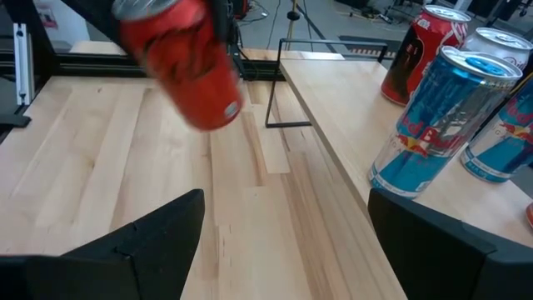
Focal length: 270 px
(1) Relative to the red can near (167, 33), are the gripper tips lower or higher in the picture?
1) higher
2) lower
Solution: 2)
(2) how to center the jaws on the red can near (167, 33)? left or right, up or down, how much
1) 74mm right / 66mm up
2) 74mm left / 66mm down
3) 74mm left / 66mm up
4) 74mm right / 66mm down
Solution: 3)
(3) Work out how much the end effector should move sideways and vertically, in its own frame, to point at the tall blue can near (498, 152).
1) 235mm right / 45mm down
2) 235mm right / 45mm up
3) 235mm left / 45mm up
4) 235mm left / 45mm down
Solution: 1)
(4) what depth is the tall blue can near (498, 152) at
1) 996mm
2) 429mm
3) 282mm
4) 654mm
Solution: 3)
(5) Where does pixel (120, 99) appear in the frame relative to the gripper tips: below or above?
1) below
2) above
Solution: 2)
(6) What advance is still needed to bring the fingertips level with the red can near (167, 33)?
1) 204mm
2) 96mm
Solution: 2)
